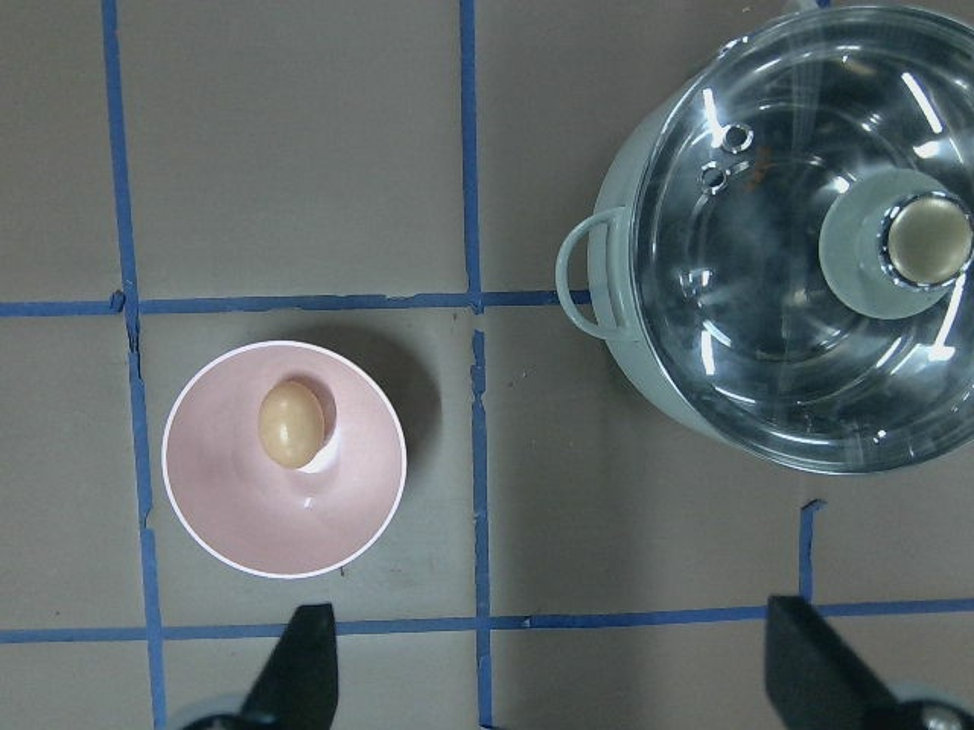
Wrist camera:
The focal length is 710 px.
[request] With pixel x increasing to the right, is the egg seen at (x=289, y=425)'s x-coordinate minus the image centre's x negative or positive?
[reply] negative
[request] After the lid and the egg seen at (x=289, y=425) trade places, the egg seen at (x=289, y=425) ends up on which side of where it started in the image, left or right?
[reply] right
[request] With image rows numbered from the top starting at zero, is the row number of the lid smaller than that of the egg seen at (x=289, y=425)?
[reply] yes
